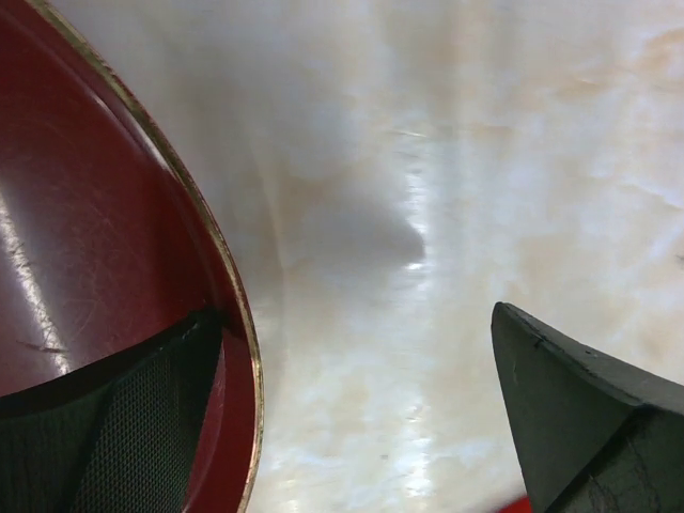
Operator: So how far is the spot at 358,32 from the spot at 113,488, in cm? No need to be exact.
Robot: approximately 13 centimeters
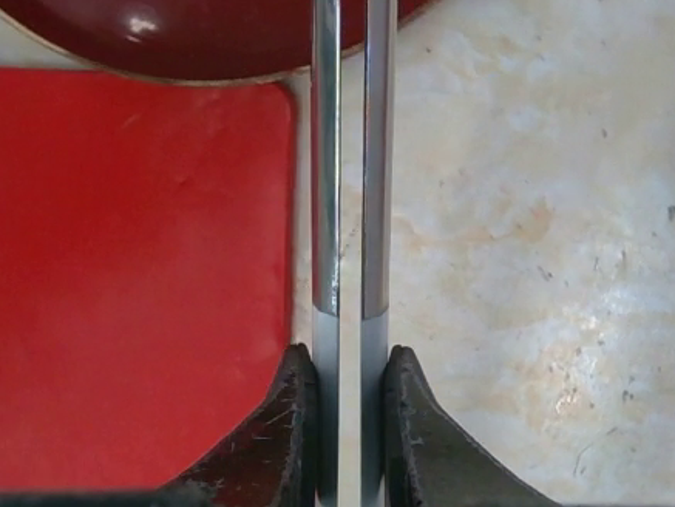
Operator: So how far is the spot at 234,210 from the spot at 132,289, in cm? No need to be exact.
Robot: approximately 6 centimeters
